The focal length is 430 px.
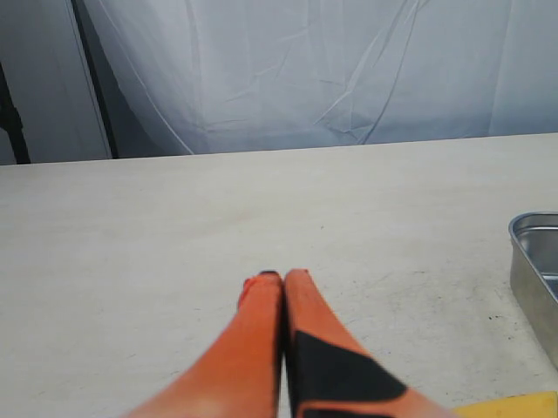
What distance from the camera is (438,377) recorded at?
1.054ft

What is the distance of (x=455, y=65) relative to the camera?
28.06 inches

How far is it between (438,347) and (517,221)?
13.4 centimetres

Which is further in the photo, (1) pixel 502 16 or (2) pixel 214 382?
(1) pixel 502 16

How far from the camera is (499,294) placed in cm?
39.3

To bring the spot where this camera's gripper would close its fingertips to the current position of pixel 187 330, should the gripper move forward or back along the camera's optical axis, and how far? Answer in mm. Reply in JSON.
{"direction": "forward", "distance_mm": 254}

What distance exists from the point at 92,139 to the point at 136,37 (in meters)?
0.230

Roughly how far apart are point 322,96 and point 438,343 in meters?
0.479

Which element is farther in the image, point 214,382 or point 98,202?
point 98,202

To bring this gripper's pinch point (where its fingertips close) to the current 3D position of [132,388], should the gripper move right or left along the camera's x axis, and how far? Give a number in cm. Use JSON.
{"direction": "left", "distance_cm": 11.1}

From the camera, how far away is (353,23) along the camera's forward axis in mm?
677

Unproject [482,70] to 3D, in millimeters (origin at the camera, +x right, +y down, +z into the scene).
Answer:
(340, -197, 719)

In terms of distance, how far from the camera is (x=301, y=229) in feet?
1.636

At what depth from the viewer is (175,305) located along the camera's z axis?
0.400 m

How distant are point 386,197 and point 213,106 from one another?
342 mm

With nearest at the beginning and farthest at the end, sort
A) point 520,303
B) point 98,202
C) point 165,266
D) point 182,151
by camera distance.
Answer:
point 520,303, point 165,266, point 98,202, point 182,151

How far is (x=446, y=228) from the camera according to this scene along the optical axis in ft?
1.597

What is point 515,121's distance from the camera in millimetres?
764

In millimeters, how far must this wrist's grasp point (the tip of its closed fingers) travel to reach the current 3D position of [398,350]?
262

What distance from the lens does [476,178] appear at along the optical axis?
588 mm

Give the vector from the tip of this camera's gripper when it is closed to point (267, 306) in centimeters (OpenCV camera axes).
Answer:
(-0.4, -0.6, -2.6)

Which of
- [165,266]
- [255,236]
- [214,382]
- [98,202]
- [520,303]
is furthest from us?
[98,202]

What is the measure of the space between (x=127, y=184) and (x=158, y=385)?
0.357 meters

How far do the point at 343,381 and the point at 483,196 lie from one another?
1.774ft

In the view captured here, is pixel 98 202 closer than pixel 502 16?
Yes

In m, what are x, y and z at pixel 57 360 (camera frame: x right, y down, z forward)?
(-0.179, 0.139, 0.353)

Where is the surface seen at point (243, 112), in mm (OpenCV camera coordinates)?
(-58, -132, 736)
